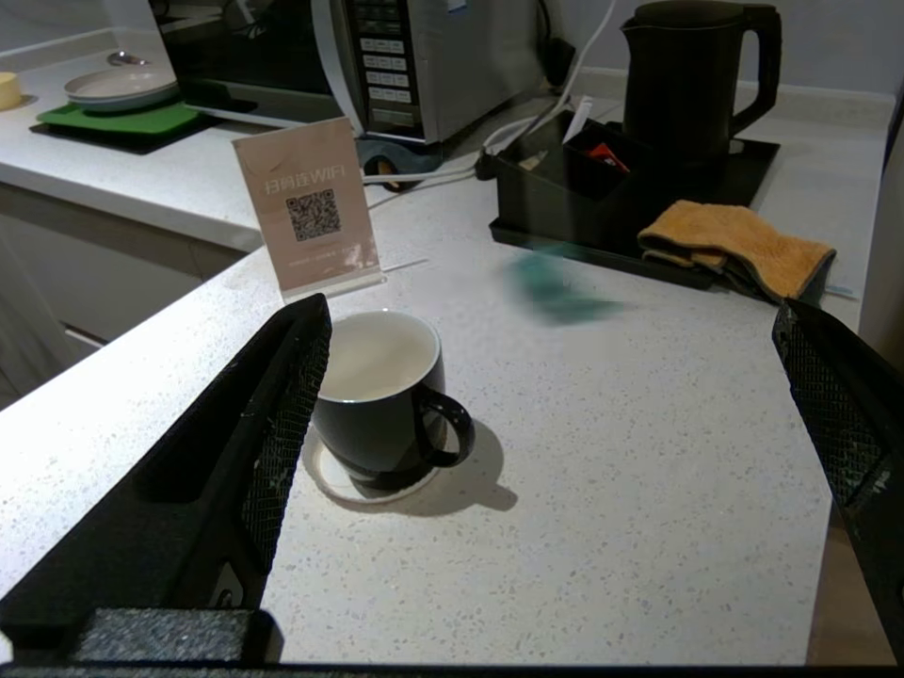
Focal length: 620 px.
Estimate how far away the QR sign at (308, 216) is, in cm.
55.5
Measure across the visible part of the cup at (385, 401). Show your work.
Physical size: about 11.7 cm
Edges: (350, 316), (417, 480)
Size in pixels = sqrt((417 - 350)^2 + (480 - 316)^2) = 177 px
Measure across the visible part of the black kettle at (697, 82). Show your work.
Physical size: about 16.7 cm
Edges: (627, 82), (778, 82)
Size in pixels = 778 - 627 = 151 px
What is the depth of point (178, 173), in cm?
85.1
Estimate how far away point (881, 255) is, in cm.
95.8
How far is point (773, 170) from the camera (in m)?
0.745
